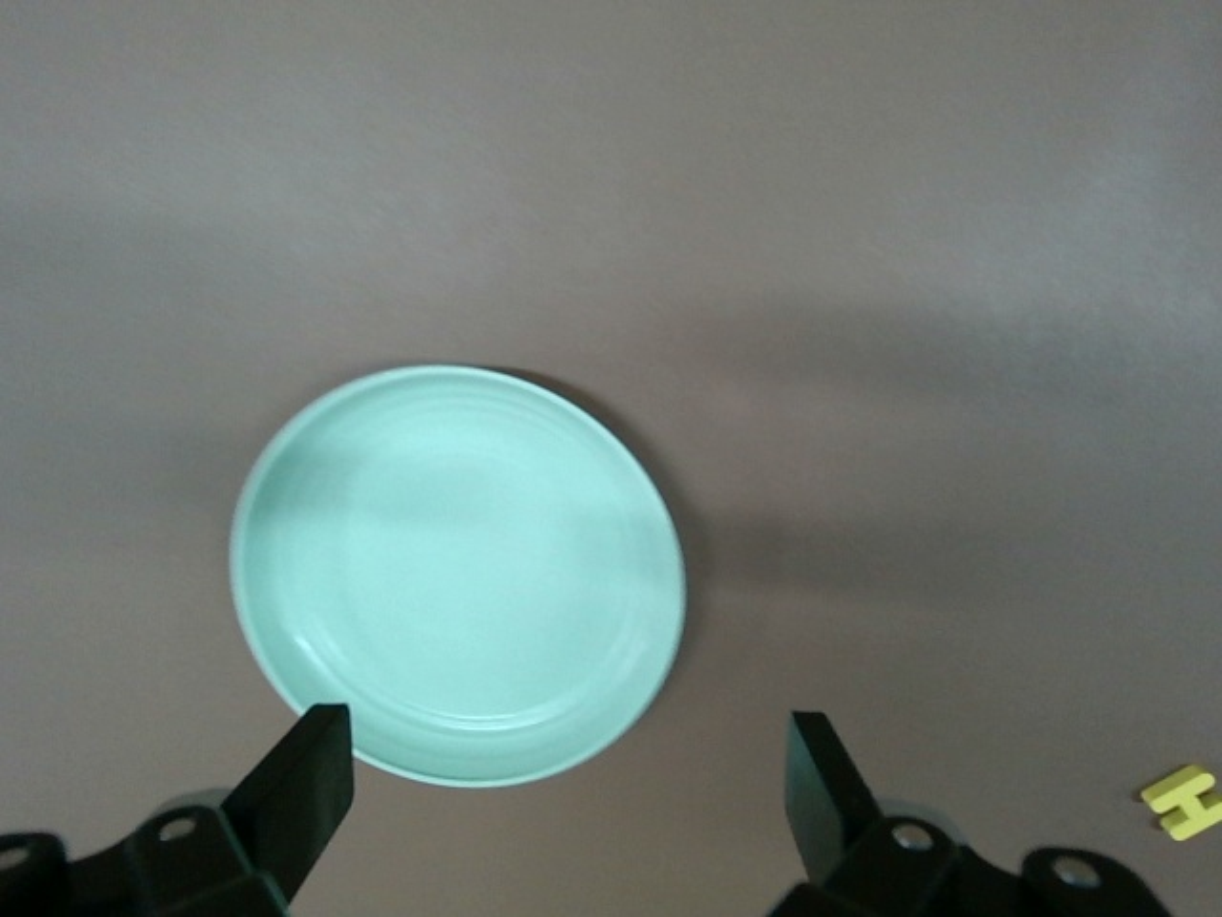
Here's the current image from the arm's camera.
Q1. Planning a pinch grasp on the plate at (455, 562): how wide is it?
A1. 199 mm

